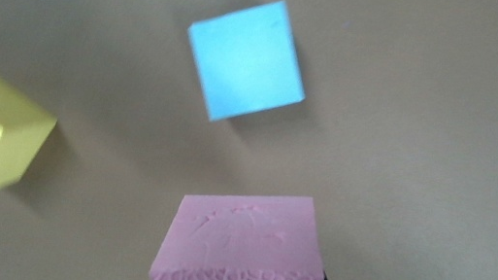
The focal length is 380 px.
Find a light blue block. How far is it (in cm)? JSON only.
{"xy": [245, 50], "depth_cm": 23.3}
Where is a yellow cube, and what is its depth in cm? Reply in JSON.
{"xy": [1, 129], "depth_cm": 24.0}
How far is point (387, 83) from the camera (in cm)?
28.9
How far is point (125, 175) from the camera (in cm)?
30.5
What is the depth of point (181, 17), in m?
0.284
